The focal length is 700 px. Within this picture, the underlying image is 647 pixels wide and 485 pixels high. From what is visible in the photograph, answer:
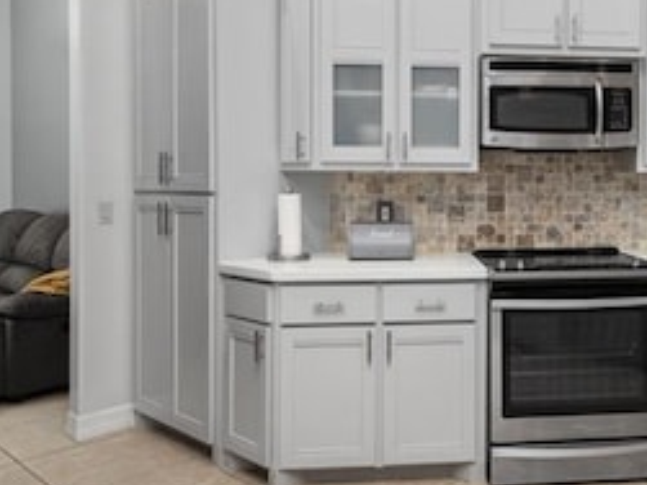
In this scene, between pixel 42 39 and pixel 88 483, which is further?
pixel 42 39

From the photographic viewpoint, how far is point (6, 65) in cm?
744

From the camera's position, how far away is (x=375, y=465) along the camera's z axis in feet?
9.94

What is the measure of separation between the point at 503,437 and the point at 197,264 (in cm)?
158

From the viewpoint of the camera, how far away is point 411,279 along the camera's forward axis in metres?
2.93

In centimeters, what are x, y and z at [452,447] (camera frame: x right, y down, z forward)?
(56, 86, 298)

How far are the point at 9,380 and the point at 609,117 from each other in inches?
145

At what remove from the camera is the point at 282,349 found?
10.00 ft

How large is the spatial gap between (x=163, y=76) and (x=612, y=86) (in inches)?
85.3

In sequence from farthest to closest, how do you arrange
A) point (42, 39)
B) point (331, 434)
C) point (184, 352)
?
1. point (42, 39)
2. point (184, 352)
3. point (331, 434)

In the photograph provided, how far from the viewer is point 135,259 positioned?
3956 millimetres

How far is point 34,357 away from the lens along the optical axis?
4661 mm

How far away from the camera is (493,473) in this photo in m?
2.92

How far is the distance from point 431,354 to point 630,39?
1.70 metres

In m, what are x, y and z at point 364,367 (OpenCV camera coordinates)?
(0.20, 0.51, 3.00)

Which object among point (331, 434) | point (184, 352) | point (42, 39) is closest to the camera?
point (331, 434)

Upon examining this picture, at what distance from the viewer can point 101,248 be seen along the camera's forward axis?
12.9 feet

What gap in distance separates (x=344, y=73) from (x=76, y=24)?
1.41m

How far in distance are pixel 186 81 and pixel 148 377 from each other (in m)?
1.50

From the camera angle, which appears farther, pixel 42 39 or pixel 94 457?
pixel 42 39

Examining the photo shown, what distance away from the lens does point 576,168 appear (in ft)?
11.4

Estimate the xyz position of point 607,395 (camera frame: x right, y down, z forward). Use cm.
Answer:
(122, 66, 288)
